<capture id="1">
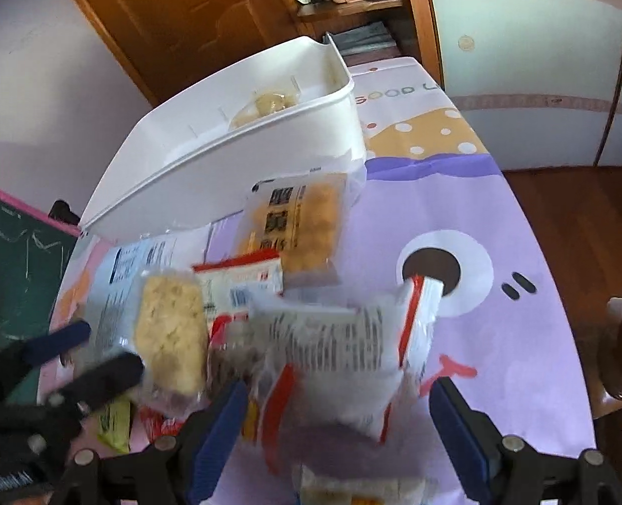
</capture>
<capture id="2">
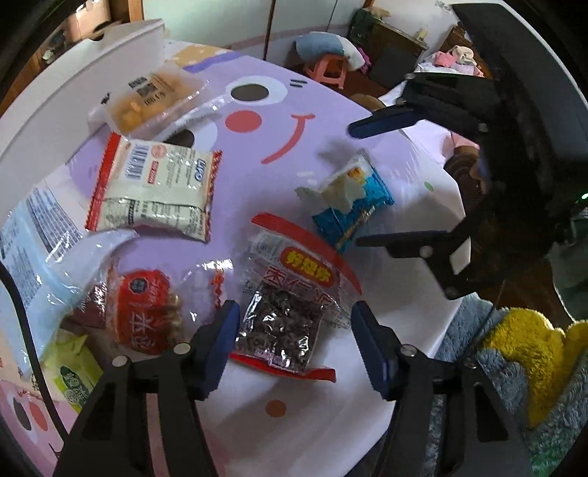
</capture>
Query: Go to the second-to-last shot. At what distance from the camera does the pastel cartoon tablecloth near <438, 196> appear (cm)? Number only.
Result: 22.7
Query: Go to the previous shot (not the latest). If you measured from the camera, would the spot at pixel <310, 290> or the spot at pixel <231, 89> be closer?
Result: spot at pixel <310, 290>
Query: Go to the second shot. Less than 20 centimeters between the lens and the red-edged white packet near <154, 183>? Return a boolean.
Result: True
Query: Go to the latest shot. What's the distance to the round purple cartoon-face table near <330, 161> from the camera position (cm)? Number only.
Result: 17.7
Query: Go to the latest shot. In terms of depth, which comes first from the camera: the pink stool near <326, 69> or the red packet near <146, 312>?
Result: red packet
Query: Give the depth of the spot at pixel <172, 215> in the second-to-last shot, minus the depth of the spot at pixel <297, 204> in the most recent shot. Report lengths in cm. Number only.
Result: 12.4
